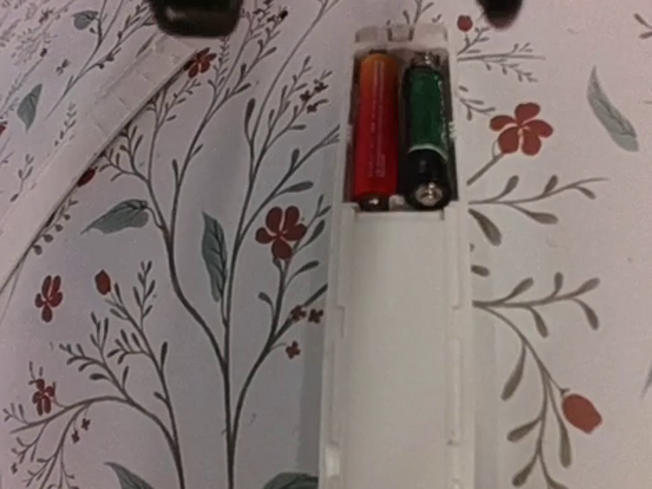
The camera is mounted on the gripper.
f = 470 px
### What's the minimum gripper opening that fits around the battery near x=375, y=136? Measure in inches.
0.4 inches

